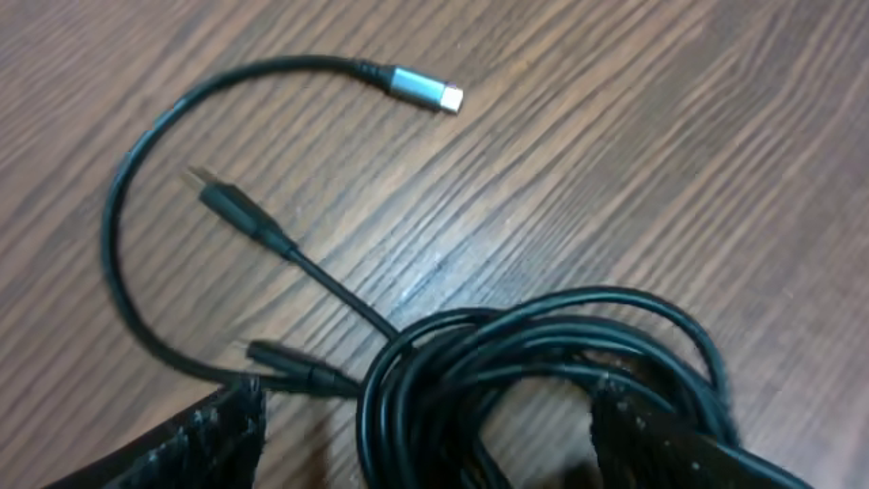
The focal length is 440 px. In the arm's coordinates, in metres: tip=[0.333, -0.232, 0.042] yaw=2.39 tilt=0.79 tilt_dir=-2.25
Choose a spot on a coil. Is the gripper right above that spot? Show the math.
Coil: at (543, 367)
Where the gripper would land: (440, 401)
Offset right in the picture ~ 0.030 m
Offset up in the picture ~ 0.009 m
Picture right, in the arm's axes = (cos(yaw), sin(yaw)) = (cos(2.39), sin(2.39)) = (-0.731, 0.683)
Picture up, in the arm's axes = (-sin(yaw), cos(yaw)) = (-0.683, -0.731)
Move = offset right * picture right + offset up * picture up = 0.030 * (-0.731, 0.683) + 0.009 * (-0.683, -0.731) = (-0.028, 0.014) m
Target = tip + move = (0.333, -0.232) + (-0.028, 0.014) = (0.305, -0.218) m
Length of the move = sqrt((-0.028)**2 + 0.014**2) = 0.031 m
Lined up (within 0.02 m)? 0.031 >= 0.02, so no
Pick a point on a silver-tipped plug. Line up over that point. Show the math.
Silver-tipped plug: at (432, 93)
Where the gripper would land: (440, 401)
Offset right in the picture ~ -0.004 m
Offset up in the picture ~ 0.111 m
Picture right, in the arm's axes = (cos(yaw), sin(yaw)) = (cos(2.39), sin(2.39)) = (-0.731, 0.683)
Picture up, in the arm's axes = (-sin(yaw), cos(yaw)) = (-0.683, -0.731)
Move = offset right * picture right + offset up * picture up = -0.004 * (-0.731, 0.683) + 0.111 * (-0.683, -0.731) = (-0.073, -0.084) m
Target = tip + move = (0.333, -0.232) + (-0.073, -0.084) = (0.260, -0.316) m
Length of the move = sqrt((-0.073)**2 + (-0.084)**2) = 0.111 m
Already lined up (within 0.02 m)? 0.111 >= 0.02, so no
